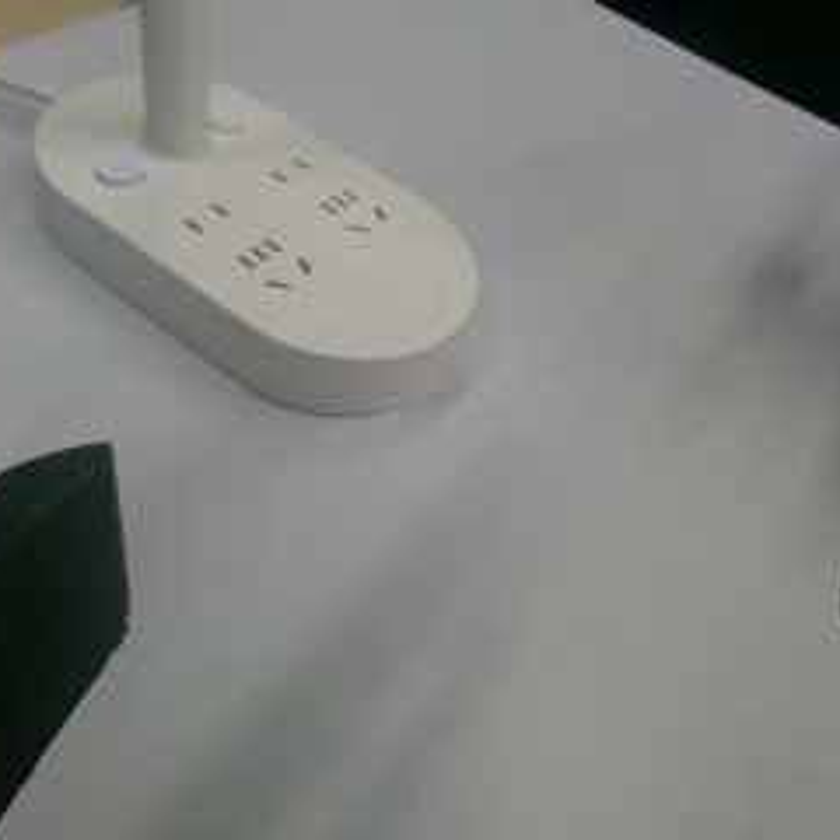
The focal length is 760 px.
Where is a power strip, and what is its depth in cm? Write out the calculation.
Location: (271, 250)
Endpoints: (54, 106), (444, 366)
Span in pixels = sqrt((444 - 54)^2 + (366 - 106)^2) = 469 px
Physical span ≈ 17.6 cm
Distance from the camera = focal length * physical span / span in pixels = 760 * 17.6 / 469 = 28.5 cm
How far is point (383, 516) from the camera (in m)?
0.24
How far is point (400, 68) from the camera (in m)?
0.41
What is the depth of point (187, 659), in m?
0.20
